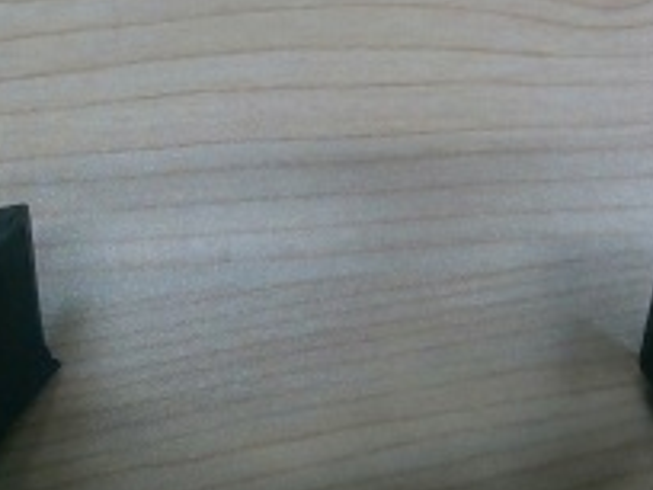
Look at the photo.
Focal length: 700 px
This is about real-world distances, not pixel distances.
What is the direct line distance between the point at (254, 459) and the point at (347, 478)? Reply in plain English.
Somewhere around 1.2cm.
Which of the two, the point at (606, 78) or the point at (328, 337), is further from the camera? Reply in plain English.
The point at (606, 78) is further.
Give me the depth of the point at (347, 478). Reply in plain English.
It's 9.2cm away.
